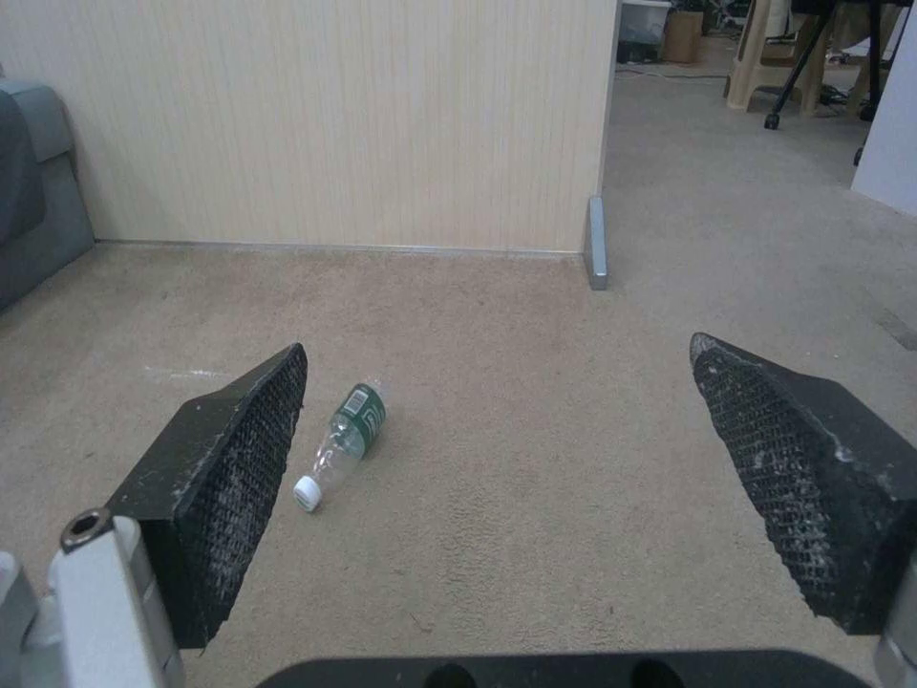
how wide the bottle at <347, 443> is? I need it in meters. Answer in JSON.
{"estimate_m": 0.053}

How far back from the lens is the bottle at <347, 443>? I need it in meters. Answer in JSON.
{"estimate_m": 0.634}

